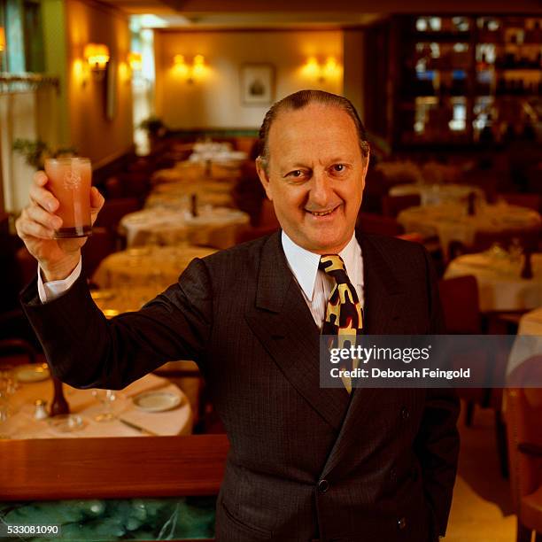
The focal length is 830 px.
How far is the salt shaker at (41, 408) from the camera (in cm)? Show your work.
Endpoints: (41, 400), (40, 420)
Real size ≈ 6.7 cm
Apparent size = √((41 − 40)² + (420 − 400)²) = 20 px
Distance = focal length × real size ÷ apparent size = 830 × 6.7 ÷ 20 = 278.1 cm
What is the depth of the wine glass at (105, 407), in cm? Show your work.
Endpoints: (105, 390), (105, 421)
Real size ≈ 10.3 cm
Apparent size = 421 − 390 = 31 px
Distance = focal length × real size ÷ apparent size = 830 × 10.3 ÷ 31 = 275.8 cm
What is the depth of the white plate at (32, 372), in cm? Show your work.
Endpoints: (15, 375), (49, 372)
Real size ≈ 13.0 cm
Apparent size = √((49 − 15)² + (375 − 372)²) = 34 px
Distance = focal length × real size ÷ apparent size = 830 × 13.0 ÷ 34 = 317.4 cm
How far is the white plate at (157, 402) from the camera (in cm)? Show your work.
Endpoints: (133, 402), (182, 399)
Real size ≈ 17.0 cm
Apparent size = √((182 − 133)² + (402 − 399)²) = 49 px
Distance = focal length × real size ÷ apparent size = 830 × 17.0 ÷ 49 = 288.0 cm
